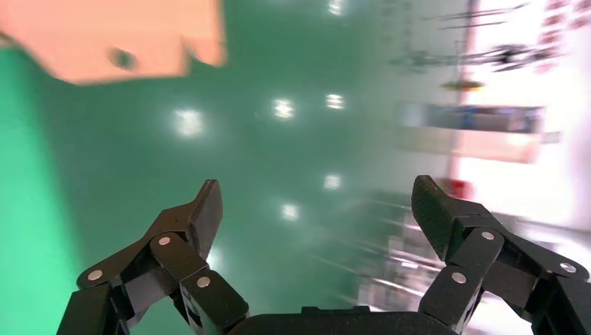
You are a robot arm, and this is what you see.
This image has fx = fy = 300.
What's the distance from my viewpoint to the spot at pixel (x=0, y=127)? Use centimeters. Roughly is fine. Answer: Approx. 29 cm.
